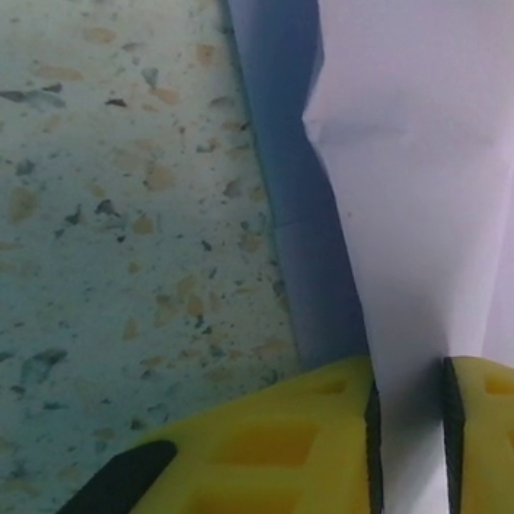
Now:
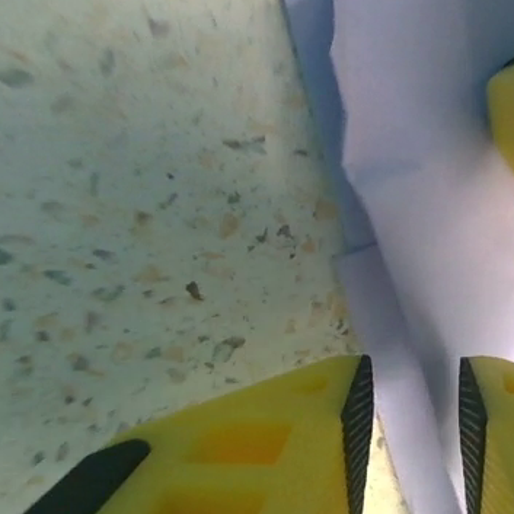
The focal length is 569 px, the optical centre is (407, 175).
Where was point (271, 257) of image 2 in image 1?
[91, 242]
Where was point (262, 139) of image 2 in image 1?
[58, 87]
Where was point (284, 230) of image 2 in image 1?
[105, 207]
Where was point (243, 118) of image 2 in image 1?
[26, 60]
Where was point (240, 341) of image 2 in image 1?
[60, 354]
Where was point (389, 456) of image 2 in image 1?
hidden
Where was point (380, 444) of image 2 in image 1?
hidden
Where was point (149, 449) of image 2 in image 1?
on the gripper
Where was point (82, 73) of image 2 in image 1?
out of view
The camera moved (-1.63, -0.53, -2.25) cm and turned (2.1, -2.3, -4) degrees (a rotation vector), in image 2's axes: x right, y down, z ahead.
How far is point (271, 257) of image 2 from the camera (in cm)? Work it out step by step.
In image 1: (91, 242)
Lens distortion: small
With the camera's turn undone = (91, 242) rotated by (-2.1, 2.3, 4) degrees = (114, 240)
Disparity in x = 114 - 271 = -157 px
Pixels from centre = 114 - 407 = -293 px
Depth = (focal length · move right - pixels from centre · move ahead) / disparity = (569 · (-1.63) - (-293) · (-2.25)) / (-157) = (-927.47 - 659.25) / (-157) = -1586.72 / (-157) = 10.1 cm
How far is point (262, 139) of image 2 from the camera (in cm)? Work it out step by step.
In image 1: (58, 87)
Lens distortion: small
With the camera's turn undone = (58, 87) rotated by (-2.1, 2.3, 4) degrees = (97, 87)
Disparity in x = 97 - 262 = -165 px
Pixels from centre = 97 - 407 = -310 px
Depth = (focal length · move right - pixels from centre · move ahead) / disparity = (569 · (-1.63) - (-310) · (-2.25)) / (-165) = (-927.47 - 697.5) / (-165) = -1624.97 / (-165) = 9.8 cm
